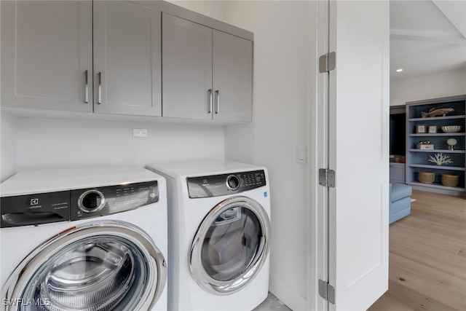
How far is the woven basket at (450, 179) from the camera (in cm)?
471.9
